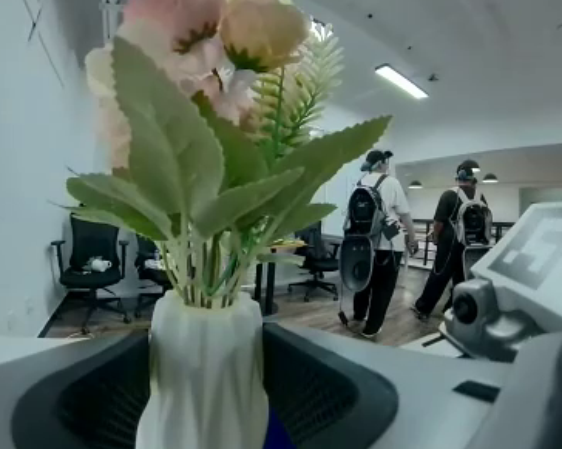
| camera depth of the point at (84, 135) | 175 centimeters |
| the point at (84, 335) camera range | 127 centimeters |
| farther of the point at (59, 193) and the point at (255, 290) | The point at (255, 290) |
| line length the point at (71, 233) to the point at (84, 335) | 114 centimeters |
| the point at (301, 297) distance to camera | 300 centimeters |
